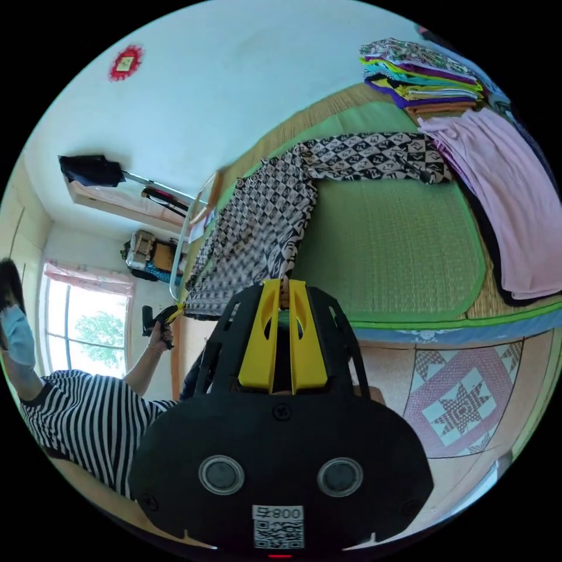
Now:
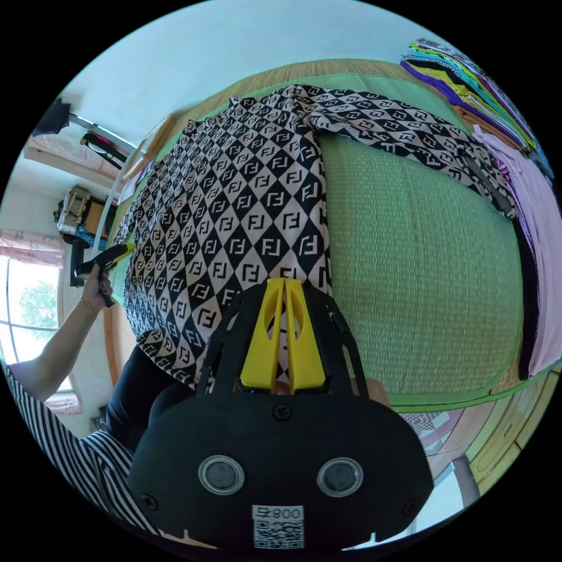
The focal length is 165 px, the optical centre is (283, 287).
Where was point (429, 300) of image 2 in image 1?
[375, 250]
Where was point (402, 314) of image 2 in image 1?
[361, 260]
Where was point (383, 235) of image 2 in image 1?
[347, 227]
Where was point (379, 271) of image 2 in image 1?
[347, 244]
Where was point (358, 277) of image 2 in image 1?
[338, 250]
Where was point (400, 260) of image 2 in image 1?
[357, 236]
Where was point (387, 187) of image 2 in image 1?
[349, 202]
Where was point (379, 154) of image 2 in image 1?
[347, 184]
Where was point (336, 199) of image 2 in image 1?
[326, 217]
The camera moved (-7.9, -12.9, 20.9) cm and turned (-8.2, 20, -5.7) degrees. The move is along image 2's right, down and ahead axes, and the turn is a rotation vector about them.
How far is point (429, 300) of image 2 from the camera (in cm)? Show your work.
Match in image 1: (375, 250)
Lens distortion: too large to triangulate
Estimated depth ≈ 14.5 cm
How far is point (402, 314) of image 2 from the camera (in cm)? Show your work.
Match in image 1: (361, 260)
Lens distortion: too large to triangulate
Estimated depth ≈ 15.7 cm
